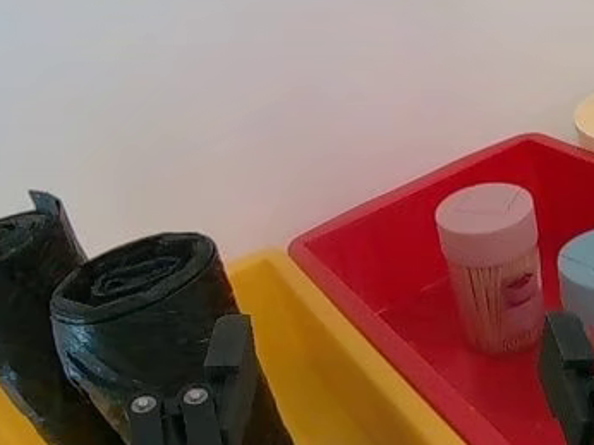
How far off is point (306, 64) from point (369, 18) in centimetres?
5.3

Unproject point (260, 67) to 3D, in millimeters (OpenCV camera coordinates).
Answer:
(-22, -97, 439)

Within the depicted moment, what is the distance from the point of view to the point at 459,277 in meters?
0.334

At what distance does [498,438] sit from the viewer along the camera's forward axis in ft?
0.711

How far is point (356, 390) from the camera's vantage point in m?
0.296

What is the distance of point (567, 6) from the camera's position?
496 mm

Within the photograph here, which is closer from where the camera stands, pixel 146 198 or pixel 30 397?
pixel 30 397

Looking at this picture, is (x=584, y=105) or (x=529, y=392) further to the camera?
(x=584, y=105)

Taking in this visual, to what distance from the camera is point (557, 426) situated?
291 millimetres

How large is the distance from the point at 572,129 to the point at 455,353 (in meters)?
0.265

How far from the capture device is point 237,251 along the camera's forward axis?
0.464 meters

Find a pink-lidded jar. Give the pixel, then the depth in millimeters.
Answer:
(490, 263), 315 millimeters

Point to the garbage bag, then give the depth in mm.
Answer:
(146, 306), 180 mm

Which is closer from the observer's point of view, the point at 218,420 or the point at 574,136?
the point at 218,420

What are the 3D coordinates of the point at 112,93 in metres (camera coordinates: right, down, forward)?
(-0.106, -0.075, 0.418)

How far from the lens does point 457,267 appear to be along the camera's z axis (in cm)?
33.0

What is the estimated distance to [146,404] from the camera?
15.4 cm

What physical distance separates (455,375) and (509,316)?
0.141 ft

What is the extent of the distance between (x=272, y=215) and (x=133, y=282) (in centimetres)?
27.4
